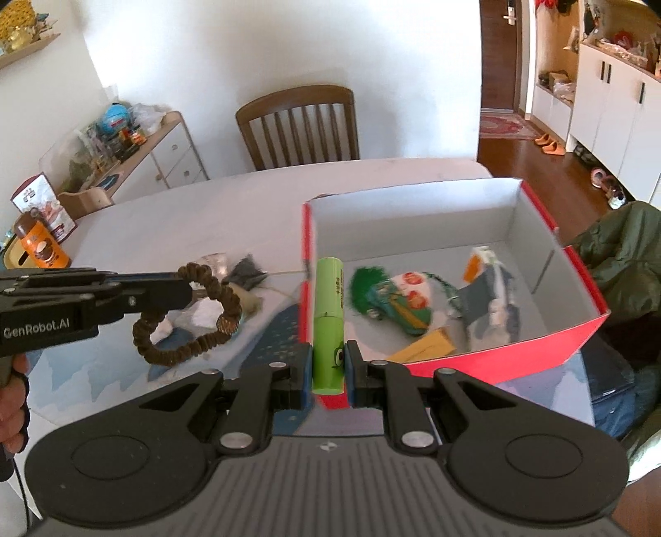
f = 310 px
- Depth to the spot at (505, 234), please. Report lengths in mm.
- Somewhere near 388 mm.
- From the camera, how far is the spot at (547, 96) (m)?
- Somewhere near 1.811 m.
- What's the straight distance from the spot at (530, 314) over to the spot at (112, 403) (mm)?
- The distance is about 573 mm.
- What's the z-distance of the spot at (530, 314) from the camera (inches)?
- That's 12.6 in.
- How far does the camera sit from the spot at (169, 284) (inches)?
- It's about 6.3 in away.
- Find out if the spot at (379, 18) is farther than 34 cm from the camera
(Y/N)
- Y.
